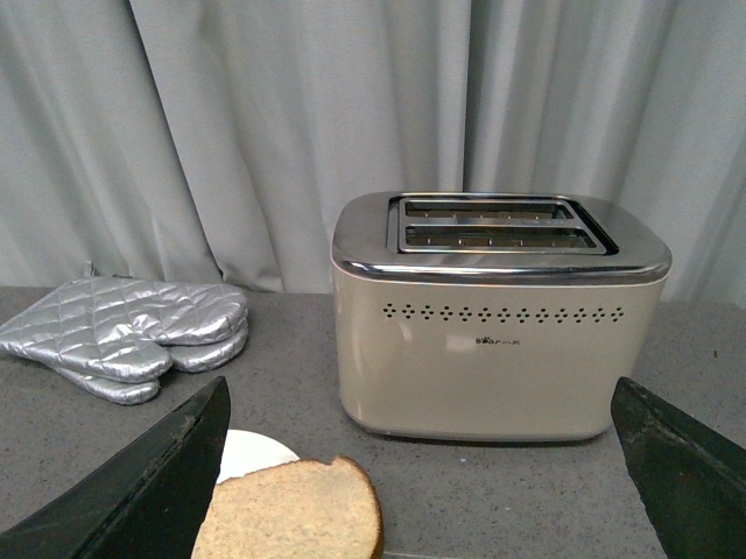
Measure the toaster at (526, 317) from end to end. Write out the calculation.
True size ~ 23.1 cm
Edge pixels: (336, 314), (650, 320)
Size in the image = sqrt((650 - 336)**2 + (320 - 314)**2) = 314 px
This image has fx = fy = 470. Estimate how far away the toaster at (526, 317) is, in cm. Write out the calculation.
Depth = focal length * true size / size in the image = 470 * 23.1 / 314 = 34.6 cm
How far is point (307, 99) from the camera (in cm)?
49.4
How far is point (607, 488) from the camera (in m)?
0.371
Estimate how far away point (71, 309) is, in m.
0.533
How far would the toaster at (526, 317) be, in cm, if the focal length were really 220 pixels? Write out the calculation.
Depth = focal length * true size / size in the image = 220 * 23.1 / 314 = 16.2 cm
